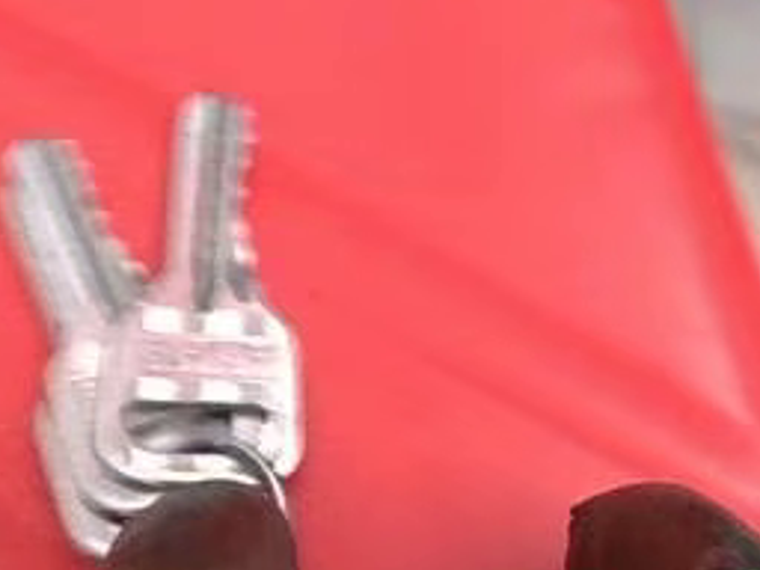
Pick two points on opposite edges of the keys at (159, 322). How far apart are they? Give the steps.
True span ≈ 2.3 cm
Opposite edges: (51, 346), (266, 299)
Span in the image = √((266 - 51)² + (346 - 299)²) = 220 px
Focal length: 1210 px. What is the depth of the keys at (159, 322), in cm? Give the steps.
Depth = focal length × true span / span in the image = 1210 × 2.3 / 220 = 12.7 cm
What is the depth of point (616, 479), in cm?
12.1
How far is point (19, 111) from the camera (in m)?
0.143
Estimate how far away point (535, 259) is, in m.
0.131
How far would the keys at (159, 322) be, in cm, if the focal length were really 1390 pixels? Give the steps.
Depth = focal length × true span / span in the image = 1390 × 2.3 / 220 = 14.5 cm
